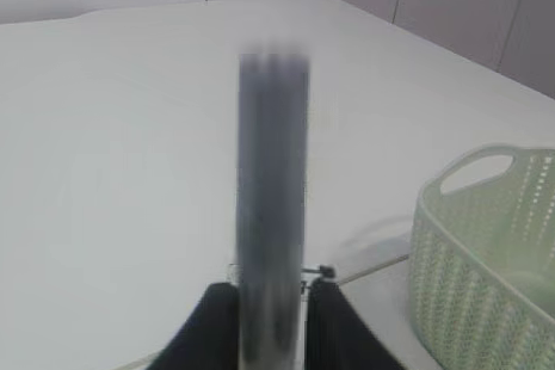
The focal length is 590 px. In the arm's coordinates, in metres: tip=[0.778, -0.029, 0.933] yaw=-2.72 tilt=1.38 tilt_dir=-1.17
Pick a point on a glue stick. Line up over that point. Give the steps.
Glue stick: pixel (271, 260)
Spot straight below the gripper: (274, 322)
Error right in the image ~ -0.003 m
Error up in the image ~ 0.001 m
Image right, in the arm's axes = (cos(yaw), sin(yaw)) = (cos(-2.72), sin(-2.72)) = (-0.912, -0.409)
Image up, in the arm's axes = (-sin(yaw), cos(yaw)) = (0.409, -0.912)
Move = error right * image right + error up * image up = -0.003 * (-0.912, -0.409) + 0.001 * (0.409, -0.912) = (0.003, 0.000) m
Goal = tip + move = (0.778, -0.029) + (0.003, 0.000) = (0.781, -0.029) m
Length of the move = sqrt(0.003**2 + 0.000**2) = 0.003 m
Lined up before the move (within 0.02 m)? 0.003 < 0.02, so yes
